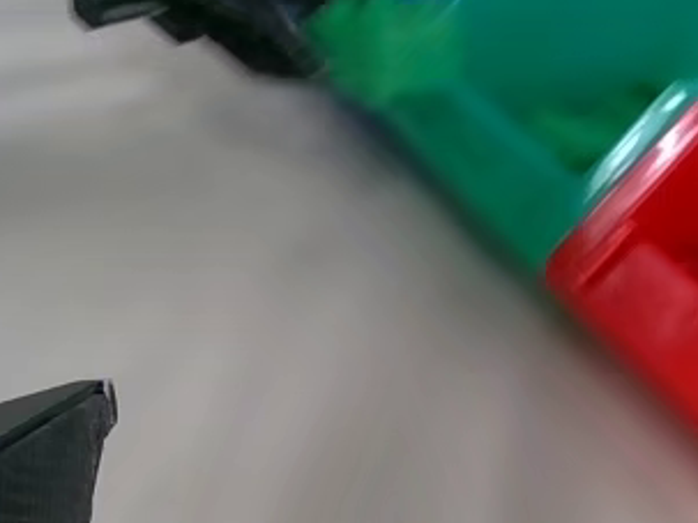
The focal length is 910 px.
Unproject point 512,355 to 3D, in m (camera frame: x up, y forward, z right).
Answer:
(-0.028, 0.267, 0.048)

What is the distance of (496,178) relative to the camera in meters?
0.288

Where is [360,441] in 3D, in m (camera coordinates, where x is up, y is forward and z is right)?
(-0.047, 0.236, 0.003)

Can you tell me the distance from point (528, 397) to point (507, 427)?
0.014 metres

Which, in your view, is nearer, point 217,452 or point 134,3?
point 217,452

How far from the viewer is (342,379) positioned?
25.5 cm

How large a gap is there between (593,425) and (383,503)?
6.6cm

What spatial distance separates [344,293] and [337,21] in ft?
0.311

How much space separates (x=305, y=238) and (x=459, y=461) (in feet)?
0.354

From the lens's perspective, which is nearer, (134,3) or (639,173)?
(639,173)

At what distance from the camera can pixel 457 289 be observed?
29.4 cm

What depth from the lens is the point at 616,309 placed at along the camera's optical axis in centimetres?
24.5

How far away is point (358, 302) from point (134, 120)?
141 mm

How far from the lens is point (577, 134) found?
322 millimetres

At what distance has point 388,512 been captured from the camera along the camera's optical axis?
216 mm

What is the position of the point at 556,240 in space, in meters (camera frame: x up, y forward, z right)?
(0.006, 0.263, 0.060)

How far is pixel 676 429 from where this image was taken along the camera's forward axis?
0.806ft

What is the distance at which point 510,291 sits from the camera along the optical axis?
0.295 m

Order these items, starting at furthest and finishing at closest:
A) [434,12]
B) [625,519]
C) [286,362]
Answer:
[434,12], [286,362], [625,519]

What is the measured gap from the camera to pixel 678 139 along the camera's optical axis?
9.77 inches

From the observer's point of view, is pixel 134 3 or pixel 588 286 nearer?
pixel 588 286

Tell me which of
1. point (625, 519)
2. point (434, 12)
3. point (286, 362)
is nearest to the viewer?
point (625, 519)

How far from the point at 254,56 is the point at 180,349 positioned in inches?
4.74
